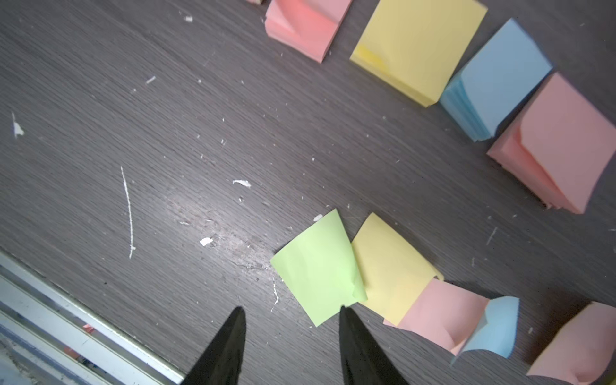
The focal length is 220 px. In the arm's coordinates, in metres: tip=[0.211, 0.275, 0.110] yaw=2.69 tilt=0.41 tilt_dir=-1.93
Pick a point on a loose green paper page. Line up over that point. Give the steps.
Loose green paper page: pixel (317, 266)
Spot straight below the gripper: (302, 248)
Gap right in the picture ≈ 0.013 m
Gap up in the picture ≈ -0.016 m
Picture right, in the arm's axes = (cos(yaw), sin(yaw)) = (cos(2.69), sin(2.69)) = (-0.900, 0.436)
Picture up, in the arm's axes = (-sin(yaw), cos(yaw)) = (-0.436, -0.900)
Move = gap right × picture right + gap up × picture up = 0.013 × (-0.900, 0.436) + (-0.016) × (-0.436, -0.900) = (-0.005, 0.020) m
Goal = tip + move = (0.211, 0.275) + (-0.005, 0.020) = (0.206, 0.295) m
Distance to move = √((-0.005)² + 0.020²) = 0.021 m
Lined up already (within 0.02 m)? 0.021 ≥ 0.02, so no
